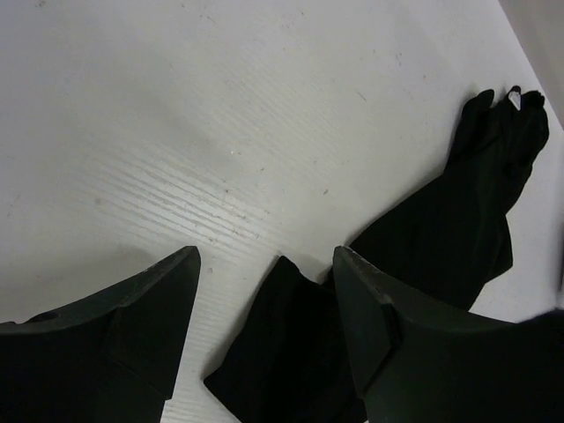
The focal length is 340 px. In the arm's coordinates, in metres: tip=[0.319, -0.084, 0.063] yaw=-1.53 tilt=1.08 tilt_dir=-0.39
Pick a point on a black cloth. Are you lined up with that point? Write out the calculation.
Black cloth: pixel (443, 241)
Going straight down, the gripper lands at: (208, 250)
Error right in the picture ≈ 0.237 m
Error up in the picture ≈ 0.000 m
Picture right, in the arm's axes = (cos(yaw), sin(yaw)) = (cos(-1.53), sin(-1.53)) = (0.041, -0.999)
Picture up, in the arm's axes = (-sin(yaw), cos(yaw)) = (0.999, 0.041)
Move = error right × picture right + error up × picture up = 0.237 × (0.041, -0.999) + 0.000 × (0.999, 0.041) = (0.010, -0.237) m
Goal = tip + move = (0.319, -0.084) + (0.010, -0.237) = (0.329, -0.321) m
Length of the move = √(0.010² + (-0.237)²) = 0.237 m
Lined up (within 0.02 m)? 0.237 ≥ 0.02, so no
